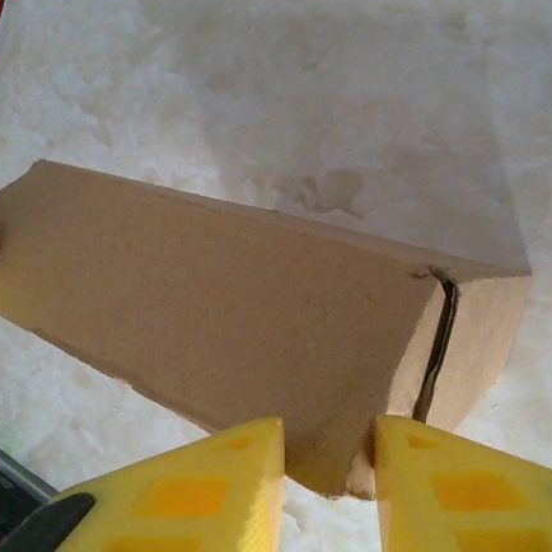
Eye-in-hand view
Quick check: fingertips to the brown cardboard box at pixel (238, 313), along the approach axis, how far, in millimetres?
28
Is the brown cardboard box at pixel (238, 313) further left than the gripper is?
yep
